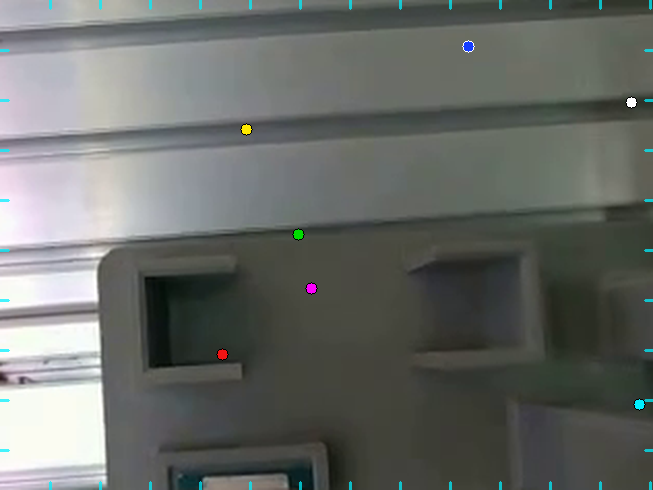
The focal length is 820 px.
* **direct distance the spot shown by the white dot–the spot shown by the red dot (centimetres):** 17.8
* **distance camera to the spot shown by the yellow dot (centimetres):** 29.9
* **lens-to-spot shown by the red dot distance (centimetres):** 28.1
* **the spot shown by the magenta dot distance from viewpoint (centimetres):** 28.8
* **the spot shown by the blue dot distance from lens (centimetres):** 31.2
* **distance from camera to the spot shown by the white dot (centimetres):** 32.0
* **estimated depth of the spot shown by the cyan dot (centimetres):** 30.1
